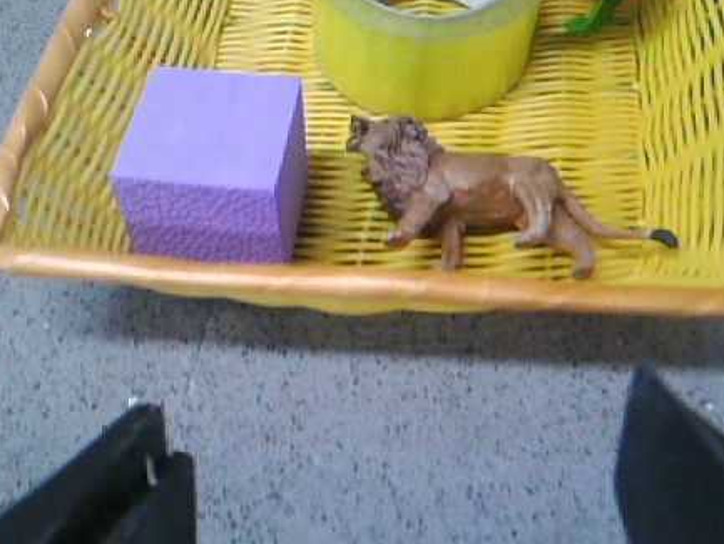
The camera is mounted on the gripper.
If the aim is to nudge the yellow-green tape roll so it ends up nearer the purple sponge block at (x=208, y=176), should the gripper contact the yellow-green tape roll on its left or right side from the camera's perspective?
Right.

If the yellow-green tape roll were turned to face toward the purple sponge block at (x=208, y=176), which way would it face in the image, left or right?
Left.

